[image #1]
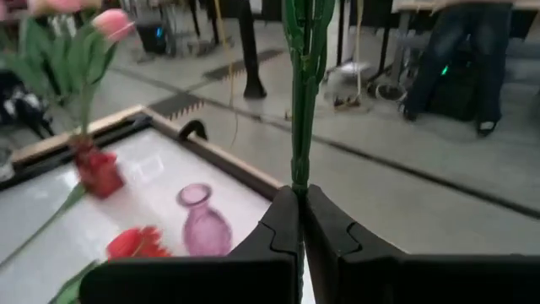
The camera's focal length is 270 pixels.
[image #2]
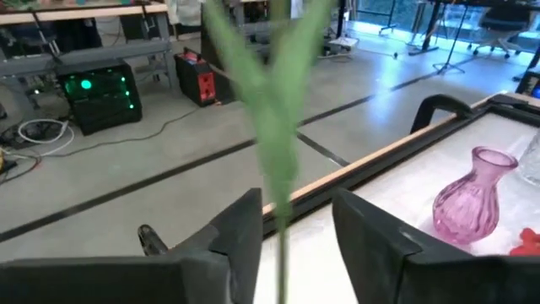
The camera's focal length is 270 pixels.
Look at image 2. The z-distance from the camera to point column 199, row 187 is 1.6 meters.
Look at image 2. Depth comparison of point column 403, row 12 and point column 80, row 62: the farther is point column 403, row 12.
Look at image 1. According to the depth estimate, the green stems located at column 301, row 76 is 0.1 meters from the camera.
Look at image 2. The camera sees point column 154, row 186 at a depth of 1.6 meters.
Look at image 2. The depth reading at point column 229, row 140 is 2.1 meters.
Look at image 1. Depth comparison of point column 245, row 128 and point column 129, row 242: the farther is point column 245, row 128.
